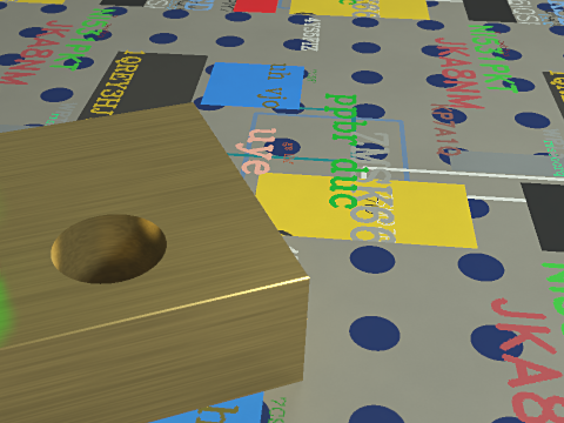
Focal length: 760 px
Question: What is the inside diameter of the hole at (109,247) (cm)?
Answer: Roughly 4.3 centimeters

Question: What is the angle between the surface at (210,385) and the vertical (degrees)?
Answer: Roughly 0°

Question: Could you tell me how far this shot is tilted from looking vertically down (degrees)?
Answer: Roughly 55°

